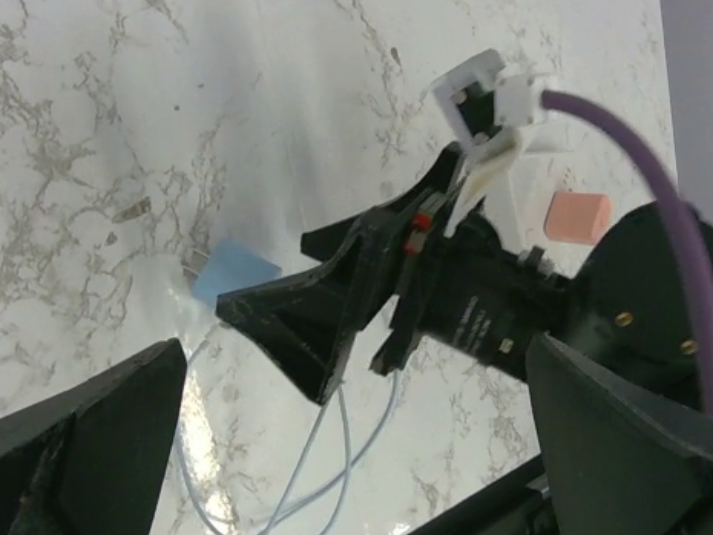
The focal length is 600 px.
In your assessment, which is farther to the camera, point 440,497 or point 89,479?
point 440,497

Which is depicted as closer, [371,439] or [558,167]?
[371,439]

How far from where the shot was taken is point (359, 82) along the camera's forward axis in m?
0.46

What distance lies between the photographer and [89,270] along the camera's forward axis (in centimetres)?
35.4

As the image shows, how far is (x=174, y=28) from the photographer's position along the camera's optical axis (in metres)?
0.38

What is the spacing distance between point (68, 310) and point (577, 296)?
10.98 inches

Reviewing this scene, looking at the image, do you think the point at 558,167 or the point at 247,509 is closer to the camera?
the point at 247,509

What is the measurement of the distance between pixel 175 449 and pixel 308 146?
0.741 feet

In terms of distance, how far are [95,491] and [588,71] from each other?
0.63 metres

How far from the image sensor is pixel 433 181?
0.34 meters

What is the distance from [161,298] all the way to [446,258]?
19.3cm

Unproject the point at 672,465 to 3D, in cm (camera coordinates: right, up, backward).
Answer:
(4.2, -2.6, -7.9)

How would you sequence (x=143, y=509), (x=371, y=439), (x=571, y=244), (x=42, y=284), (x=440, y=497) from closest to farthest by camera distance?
(x=143, y=509) → (x=42, y=284) → (x=371, y=439) → (x=440, y=497) → (x=571, y=244)

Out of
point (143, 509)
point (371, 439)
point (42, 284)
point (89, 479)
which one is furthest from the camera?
point (371, 439)

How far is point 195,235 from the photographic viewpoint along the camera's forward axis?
1.277ft

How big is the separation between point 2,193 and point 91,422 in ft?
0.93

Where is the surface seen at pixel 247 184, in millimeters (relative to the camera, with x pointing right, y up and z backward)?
(-74, 56, -409)

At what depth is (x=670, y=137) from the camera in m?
0.70

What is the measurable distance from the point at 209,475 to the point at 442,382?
0.687ft

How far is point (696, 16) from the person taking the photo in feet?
2.37

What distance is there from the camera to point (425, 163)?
496mm

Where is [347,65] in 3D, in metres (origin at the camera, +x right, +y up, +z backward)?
(-0.007, 0.151, -0.451)

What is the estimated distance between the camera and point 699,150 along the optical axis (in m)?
0.76
